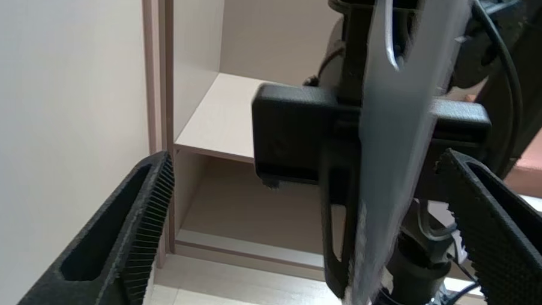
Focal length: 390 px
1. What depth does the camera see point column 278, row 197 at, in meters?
1.423 meters
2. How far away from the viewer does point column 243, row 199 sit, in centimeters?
137.2 centimeters
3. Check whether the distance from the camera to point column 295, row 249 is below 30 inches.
nope
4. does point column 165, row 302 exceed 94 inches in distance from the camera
nope
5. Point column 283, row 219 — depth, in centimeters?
134.2 centimeters
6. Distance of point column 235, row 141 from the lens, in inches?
41.6 inches
